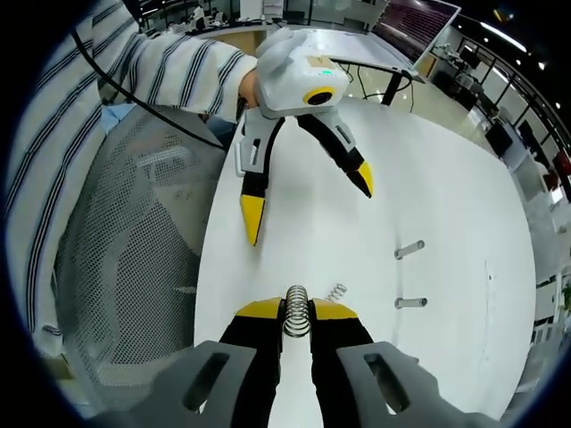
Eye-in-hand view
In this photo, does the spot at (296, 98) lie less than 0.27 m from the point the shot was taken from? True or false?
True
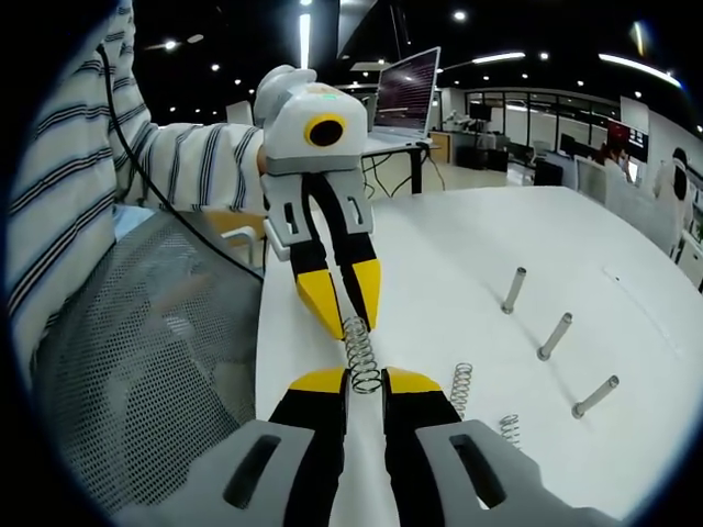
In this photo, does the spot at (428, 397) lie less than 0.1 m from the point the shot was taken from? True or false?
True
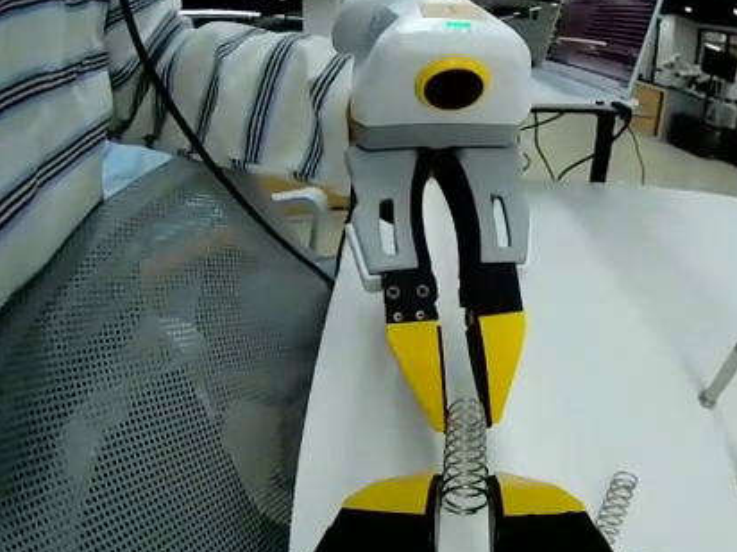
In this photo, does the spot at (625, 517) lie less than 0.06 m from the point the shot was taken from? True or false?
False
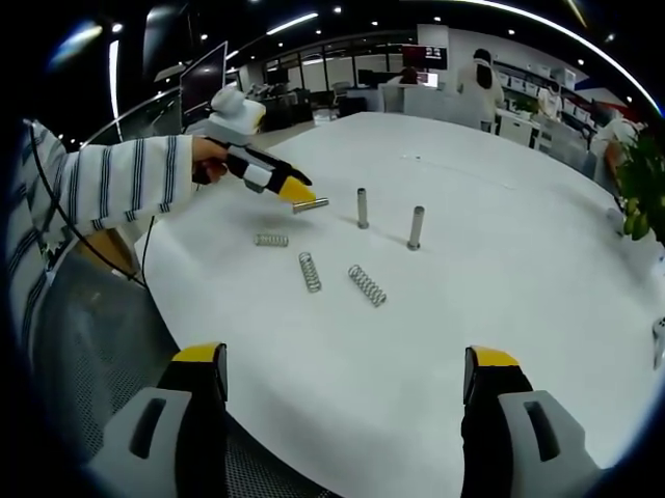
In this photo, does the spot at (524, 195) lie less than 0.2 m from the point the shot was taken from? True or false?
False
